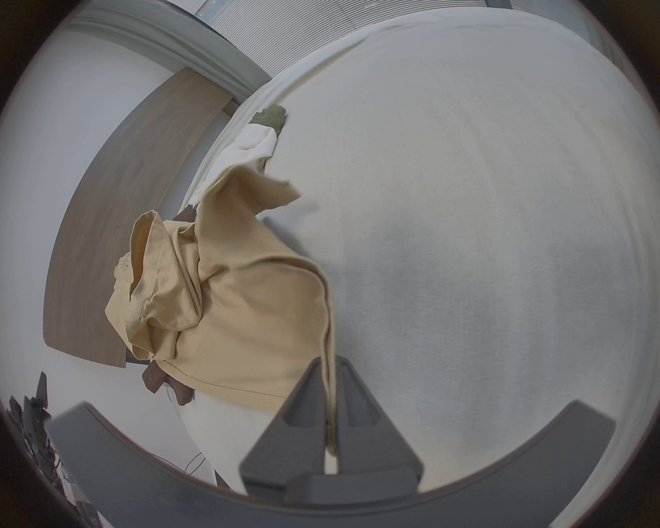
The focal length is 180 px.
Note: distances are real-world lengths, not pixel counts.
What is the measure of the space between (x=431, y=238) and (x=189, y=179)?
0.97 metres

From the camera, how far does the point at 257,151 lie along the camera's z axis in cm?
21.2

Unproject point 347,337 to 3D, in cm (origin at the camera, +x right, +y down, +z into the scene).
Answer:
(1.0, 4.2, 10.0)

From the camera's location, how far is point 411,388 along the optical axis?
0.238 ft

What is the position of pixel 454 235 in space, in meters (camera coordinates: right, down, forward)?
(0.067, -0.016, 0.083)

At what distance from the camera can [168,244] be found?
0.544 feet

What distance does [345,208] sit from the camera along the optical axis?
0.13 meters

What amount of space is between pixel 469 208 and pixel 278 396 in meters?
0.18

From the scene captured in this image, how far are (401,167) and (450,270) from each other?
0.08 m

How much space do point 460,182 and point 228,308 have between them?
20.8 cm

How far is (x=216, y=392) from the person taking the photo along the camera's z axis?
5.53 inches

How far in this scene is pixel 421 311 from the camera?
8.2cm

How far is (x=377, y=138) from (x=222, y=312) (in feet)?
0.71

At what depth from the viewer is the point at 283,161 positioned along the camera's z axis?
0.20 meters

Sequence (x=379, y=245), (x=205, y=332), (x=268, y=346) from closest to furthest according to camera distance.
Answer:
(x=379, y=245), (x=268, y=346), (x=205, y=332)

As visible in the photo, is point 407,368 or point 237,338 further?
point 237,338

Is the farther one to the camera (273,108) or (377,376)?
(273,108)

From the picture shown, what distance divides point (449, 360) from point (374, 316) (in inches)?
1.75

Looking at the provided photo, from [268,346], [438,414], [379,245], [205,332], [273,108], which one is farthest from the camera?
[273,108]

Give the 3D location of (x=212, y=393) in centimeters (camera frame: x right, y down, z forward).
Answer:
(-12.5, 13.6, 14.3)

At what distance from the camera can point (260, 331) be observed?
132mm

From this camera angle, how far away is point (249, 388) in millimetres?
126

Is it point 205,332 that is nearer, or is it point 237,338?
point 237,338
